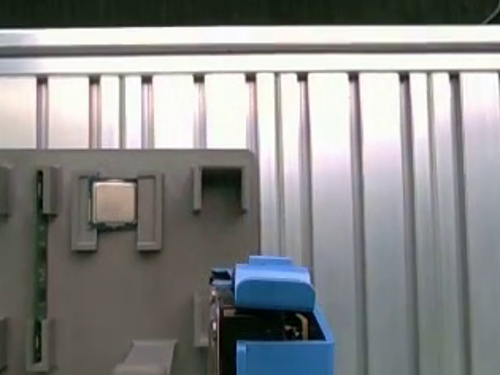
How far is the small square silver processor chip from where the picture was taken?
18 inches

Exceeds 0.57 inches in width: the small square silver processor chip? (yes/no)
yes

